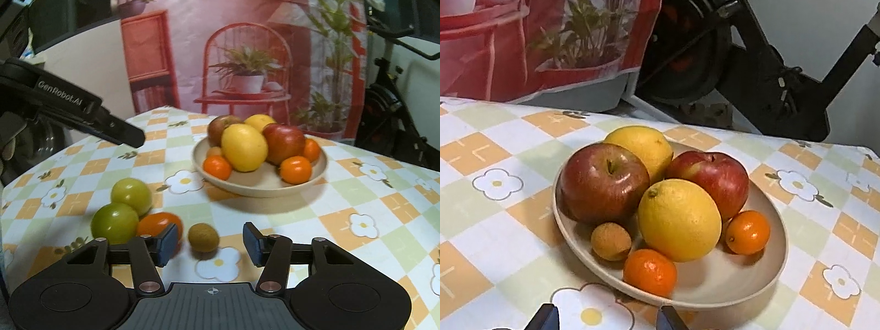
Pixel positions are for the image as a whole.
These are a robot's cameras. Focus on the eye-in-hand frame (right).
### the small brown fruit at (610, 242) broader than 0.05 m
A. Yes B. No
B

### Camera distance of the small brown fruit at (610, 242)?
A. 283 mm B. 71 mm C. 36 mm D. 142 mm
A

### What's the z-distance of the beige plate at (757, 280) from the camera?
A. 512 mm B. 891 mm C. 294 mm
C

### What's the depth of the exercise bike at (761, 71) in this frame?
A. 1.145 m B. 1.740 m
A

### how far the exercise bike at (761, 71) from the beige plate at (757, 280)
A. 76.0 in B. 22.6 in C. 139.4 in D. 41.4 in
D

